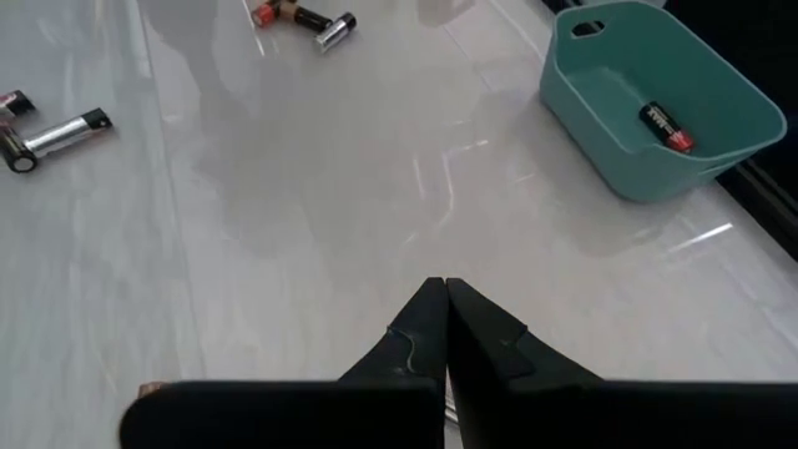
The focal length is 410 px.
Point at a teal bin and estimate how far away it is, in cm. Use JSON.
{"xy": [660, 86], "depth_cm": 32.1}
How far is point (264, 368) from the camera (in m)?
0.208
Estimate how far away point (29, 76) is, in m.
0.302
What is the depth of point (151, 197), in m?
0.256
